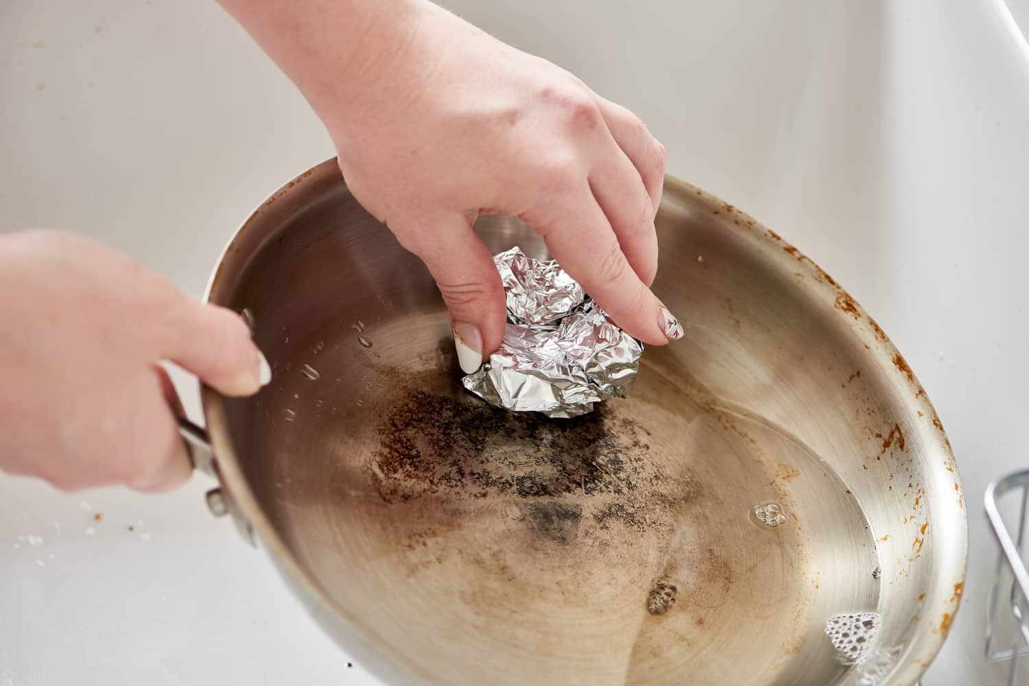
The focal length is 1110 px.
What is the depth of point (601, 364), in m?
0.398
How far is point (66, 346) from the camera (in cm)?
26.6
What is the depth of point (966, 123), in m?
0.420
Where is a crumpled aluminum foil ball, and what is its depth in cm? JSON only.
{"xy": [553, 346], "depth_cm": 40.4}
